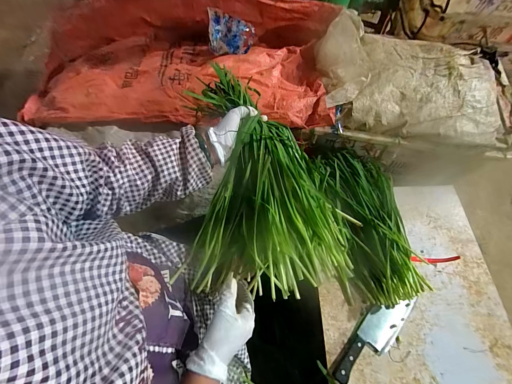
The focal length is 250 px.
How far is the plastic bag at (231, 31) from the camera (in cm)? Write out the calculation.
Edges: (216, 8), (216, 55)
Actual span: about 14.3 cm
Span in the image = 55 - 8 = 47 px
Distance = focal length * actual span / span in the image = 250 * 14.3 / 47 = 76.1 cm
